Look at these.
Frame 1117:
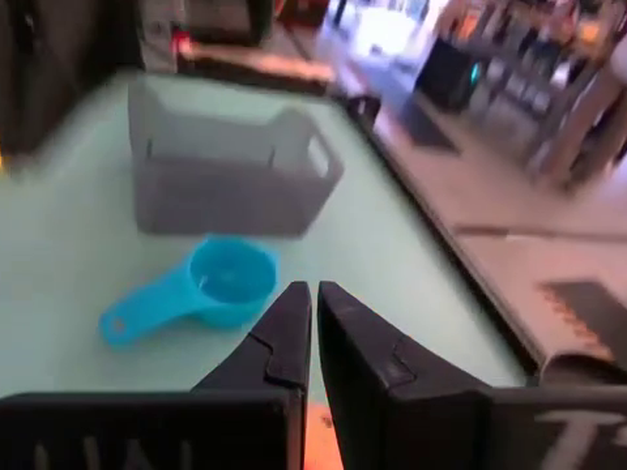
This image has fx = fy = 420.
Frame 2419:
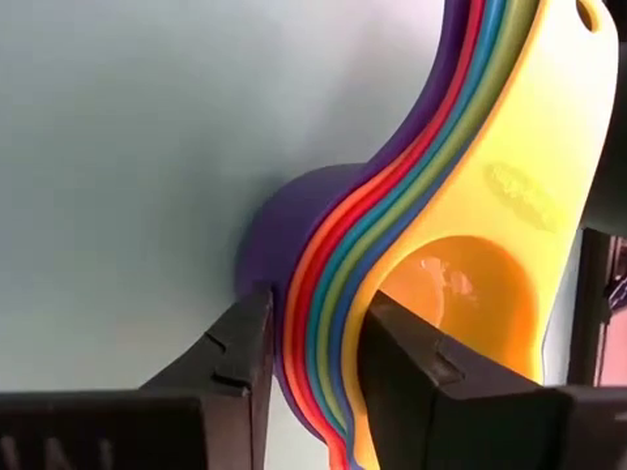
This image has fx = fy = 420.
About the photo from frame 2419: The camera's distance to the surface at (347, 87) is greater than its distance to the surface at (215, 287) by 2.3 centimeters.
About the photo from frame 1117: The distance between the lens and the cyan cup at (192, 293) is 29.2 centimeters.
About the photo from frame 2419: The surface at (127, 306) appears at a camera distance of 12.6 centimeters.
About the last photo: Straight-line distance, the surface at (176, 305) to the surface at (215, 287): 1.5 centimeters.
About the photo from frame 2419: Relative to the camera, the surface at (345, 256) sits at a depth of 8.9 centimeters.
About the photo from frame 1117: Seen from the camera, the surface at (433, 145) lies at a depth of 279.9 centimeters.
